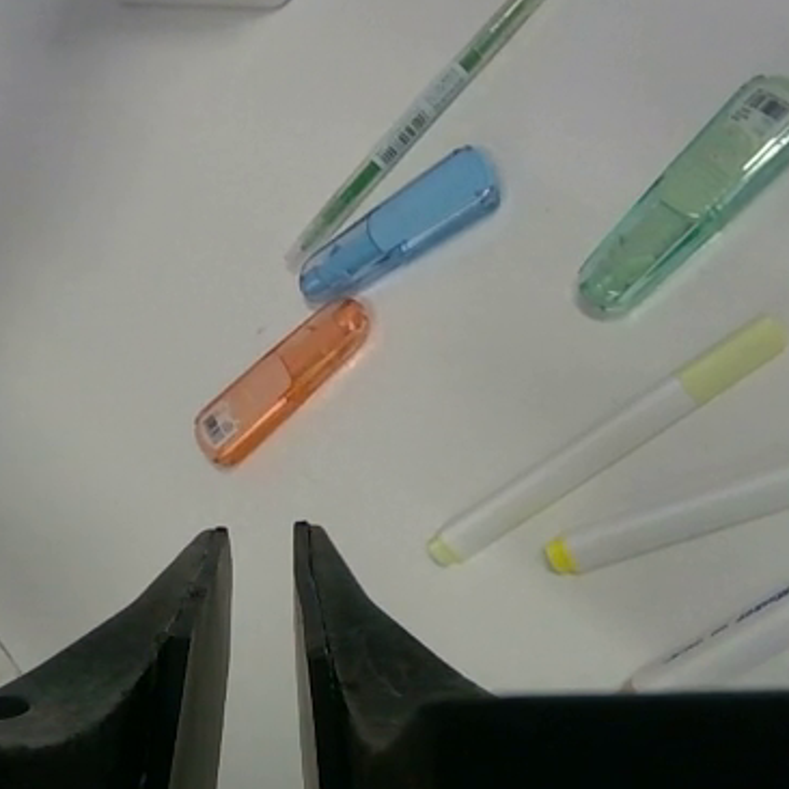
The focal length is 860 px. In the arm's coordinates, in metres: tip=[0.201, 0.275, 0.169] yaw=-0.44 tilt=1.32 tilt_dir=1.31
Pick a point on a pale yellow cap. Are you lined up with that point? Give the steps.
Pale yellow cap: pixel (557, 552)
Going straight down, the gripper lands at: (543, 646)
Error right in the picture ~ 0.011 m
Error up in the picture ~ 0.026 m
Picture right, in the arm's axes = (cos(yaw), sin(yaw)) = (cos(-0.44), sin(-0.44)) = (0.905, -0.426)
Picture up, in the arm's axes = (-sin(yaw), cos(yaw)) = (0.426, 0.905)
Move = error right * picture right + error up * picture up = 0.011 * (0.905, -0.426) + 0.026 * (0.426, 0.905) = (0.021, 0.019) m
Target = tip + move = (0.201, 0.275) + (0.021, 0.019) = (0.222, 0.294) m
Distance to move = sqrt(0.021**2 + 0.019**2) = 0.028 m
Lined up (within 0.02 m)? 0.028 >= 0.02, so no
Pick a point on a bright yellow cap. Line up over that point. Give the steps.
Bright yellow cap: pixel (753, 343)
Going straight down, the gripper lands at: (543, 646)
Error right in the picture ~ 0.075 m
Error up in the picture ~ 0.077 m
Picture right, in the arm's axes = (cos(yaw), sin(yaw)) = (cos(-0.44), sin(-0.44)) = (0.905, -0.426)
Picture up, in the arm's axes = (-sin(yaw), cos(yaw)) = (0.426, 0.905)
Move = error right * picture right + error up * picture up = 0.075 * (0.905, -0.426) + 0.077 * (0.426, 0.905) = (0.101, 0.038) m
Target = tip + move = (0.201, 0.275) + (0.101, 0.038) = (0.302, 0.313) m
Distance to move = sqrt(0.101**2 + 0.038**2) = 0.108 m
Lined up to begin with (within 0.02 m)? 0.108 >= 0.02, so no
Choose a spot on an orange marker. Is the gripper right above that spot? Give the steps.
Orange marker: pixel (294, 369)
Going straight down, the gripper lands at: (543, 646)
Error right in the picture ~ -0.078 m
Error up in the picture ~ 0.109 m
Picture right, in the arm's axes = (cos(yaw), sin(yaw)) = (cos(-0.44), sin(-0.44)) = (0.905, -0.426)
Picture up, in the arm's axes = (-sin(yaw), cos(yaw)) = (0.426, 0.905)
Move = error right * picture right + error up * picture up = -0.078 * (0.905, -0.426) + 0.109 * (0.426, 0.905) = (-0.024, 0.132) m
Target = tip + move = (0.201, 0.275) + (-0.024, 0.132) = (0.177, 0.407) m
Distance to move = sqrt((-0.024)**2 + 0.132**2) = 0.134 m
Lined up (within 0.02 m)? 0.134 >= 0.02, so no
